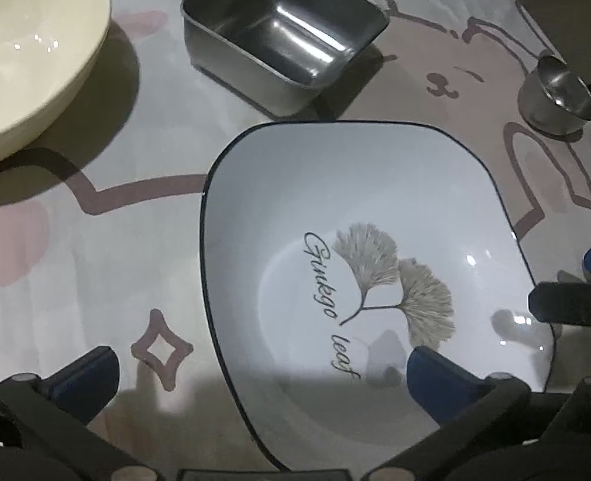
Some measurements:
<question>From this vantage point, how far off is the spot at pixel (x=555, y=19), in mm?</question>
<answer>Roughly 2074 millimeters.</answer>
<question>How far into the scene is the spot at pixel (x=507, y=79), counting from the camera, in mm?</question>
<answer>I'd estimate 402 millimeters.</answer>
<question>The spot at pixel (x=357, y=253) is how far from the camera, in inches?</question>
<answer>Depth: 10 inches.</answer>
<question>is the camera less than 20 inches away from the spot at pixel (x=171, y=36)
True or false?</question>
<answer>true</answer>
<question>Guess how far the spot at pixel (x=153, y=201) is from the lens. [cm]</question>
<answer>The spot at pixel (x=153, y=201) sits about 22 centimeters away.</answer>
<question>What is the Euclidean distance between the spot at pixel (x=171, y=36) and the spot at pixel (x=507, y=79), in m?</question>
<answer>Straight line: 0.34 meters.</answer>
